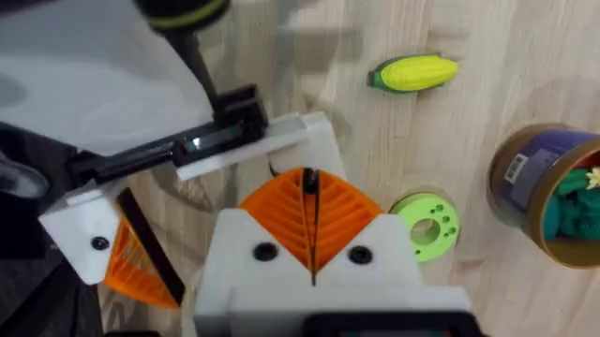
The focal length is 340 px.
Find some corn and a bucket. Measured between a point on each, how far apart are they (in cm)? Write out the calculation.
Corn: at (413, 72), depth ≈ 34.0 cm
Bucket: at (542, 183), depth ≈ 33.2 cm
Gap across the image ≈ 16.4 cm
Depth gap = 34.0 − 33.2 = 0.8 cm
Total distance = √(gap across the image² + depth gap²) = √(16.4² + 0.8²) = 16.4 cm
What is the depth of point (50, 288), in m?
0.288
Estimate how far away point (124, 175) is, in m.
0.183
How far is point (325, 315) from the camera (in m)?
0.095
